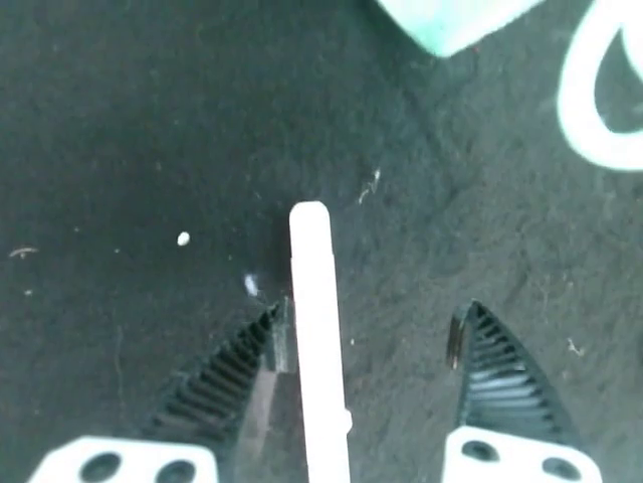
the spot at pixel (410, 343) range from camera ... 6.8 inches.
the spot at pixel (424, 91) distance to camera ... 6.7 inches.
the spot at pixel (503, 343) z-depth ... 4.1 inches.
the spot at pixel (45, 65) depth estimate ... 5.7 inches.
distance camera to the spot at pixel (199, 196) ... 6.1 inches.
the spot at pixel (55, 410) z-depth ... 6.0 inches.
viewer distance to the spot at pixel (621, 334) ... 7.5 inches.
